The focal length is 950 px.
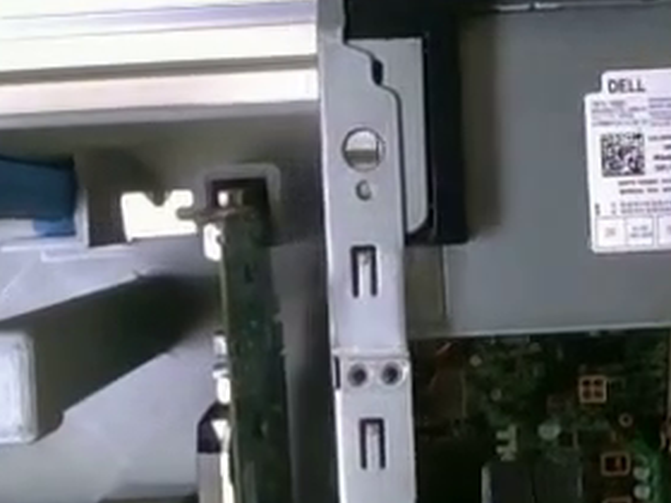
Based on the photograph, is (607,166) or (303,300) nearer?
(607,166)

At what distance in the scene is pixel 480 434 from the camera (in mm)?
366

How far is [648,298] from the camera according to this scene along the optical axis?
0.217 metres

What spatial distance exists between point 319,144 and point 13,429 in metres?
0.171

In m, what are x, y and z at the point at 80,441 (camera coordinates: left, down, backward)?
(0.099, 0.074, -0.392)

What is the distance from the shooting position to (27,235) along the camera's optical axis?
0.390 meters

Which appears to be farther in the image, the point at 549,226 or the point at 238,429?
the point at 238,429

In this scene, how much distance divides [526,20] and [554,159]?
0.109 ft

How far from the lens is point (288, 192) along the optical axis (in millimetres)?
380

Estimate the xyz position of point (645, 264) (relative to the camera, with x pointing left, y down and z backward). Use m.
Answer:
(-0.073, 0.003, -0.216)

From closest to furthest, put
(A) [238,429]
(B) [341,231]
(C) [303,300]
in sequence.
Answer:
(B) [341,231] < (A) [238,429] < (C) [303,300]

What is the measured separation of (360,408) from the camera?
211 millimetres

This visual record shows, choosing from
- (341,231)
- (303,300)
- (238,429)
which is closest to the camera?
(341,231)

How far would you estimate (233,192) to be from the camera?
1.090 ft

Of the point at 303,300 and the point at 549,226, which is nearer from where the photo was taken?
the point at 549,226

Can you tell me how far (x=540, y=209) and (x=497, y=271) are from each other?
1.8cm

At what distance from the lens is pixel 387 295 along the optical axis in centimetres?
20.9

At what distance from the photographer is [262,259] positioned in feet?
1.112

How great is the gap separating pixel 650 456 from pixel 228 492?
0.162 metres

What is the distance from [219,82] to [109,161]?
0.053 m

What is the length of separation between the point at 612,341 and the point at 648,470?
5.2cm

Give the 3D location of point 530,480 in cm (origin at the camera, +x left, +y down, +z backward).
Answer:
(-3.2, 3.8, -15.4)

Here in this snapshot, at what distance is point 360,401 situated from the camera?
0.211m
